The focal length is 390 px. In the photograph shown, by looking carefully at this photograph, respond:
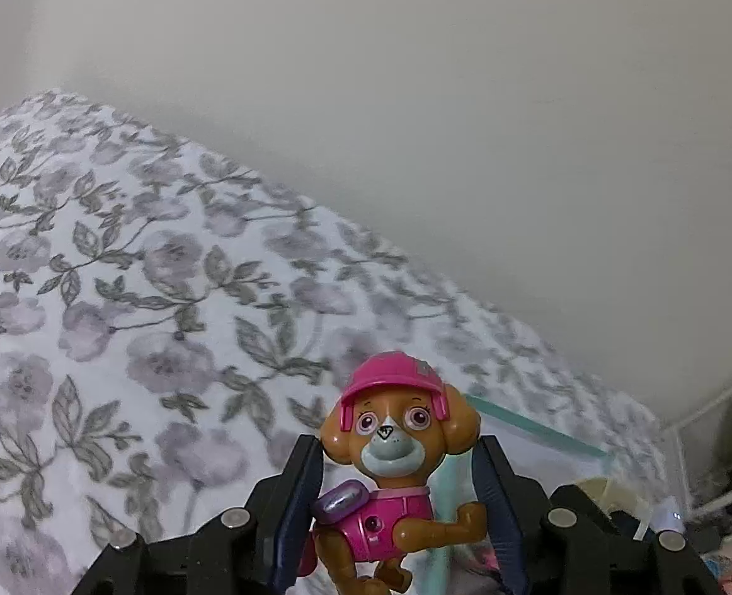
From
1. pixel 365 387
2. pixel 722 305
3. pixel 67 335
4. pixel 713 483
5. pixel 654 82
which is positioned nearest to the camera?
pixel 365 387

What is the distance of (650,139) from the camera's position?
0.34m

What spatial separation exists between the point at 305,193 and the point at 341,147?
0.08 m

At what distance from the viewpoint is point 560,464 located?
366mm

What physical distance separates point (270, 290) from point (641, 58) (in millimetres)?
491

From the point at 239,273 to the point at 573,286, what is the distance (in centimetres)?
42.6

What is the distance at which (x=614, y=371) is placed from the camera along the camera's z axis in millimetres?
535

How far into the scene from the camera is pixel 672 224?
15.27 inches

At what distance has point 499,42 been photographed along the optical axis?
348mm

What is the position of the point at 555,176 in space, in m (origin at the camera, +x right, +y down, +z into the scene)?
(0.224, -0.154, 0.414)

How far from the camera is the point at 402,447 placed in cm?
9.2

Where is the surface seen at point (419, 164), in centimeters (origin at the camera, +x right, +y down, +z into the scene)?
(6.3, -16.6, 45.6)

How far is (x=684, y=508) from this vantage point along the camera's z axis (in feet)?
1.37

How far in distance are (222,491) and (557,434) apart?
336 mm

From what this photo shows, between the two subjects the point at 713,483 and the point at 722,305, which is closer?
the point at 722,305

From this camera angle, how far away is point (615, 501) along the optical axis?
0.12 m

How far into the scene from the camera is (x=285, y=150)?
480 mm

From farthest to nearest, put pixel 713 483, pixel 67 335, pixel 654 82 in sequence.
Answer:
pixel 713 483 > pixel 654 82 > pixel 67 335

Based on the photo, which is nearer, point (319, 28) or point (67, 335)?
point (67, 335)

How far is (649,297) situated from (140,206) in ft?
2.19

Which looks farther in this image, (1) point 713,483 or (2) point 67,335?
(1) point 713,483

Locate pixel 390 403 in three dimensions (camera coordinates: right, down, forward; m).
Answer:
(0.007, 0.028, 0.101)

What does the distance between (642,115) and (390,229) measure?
1.188 ft
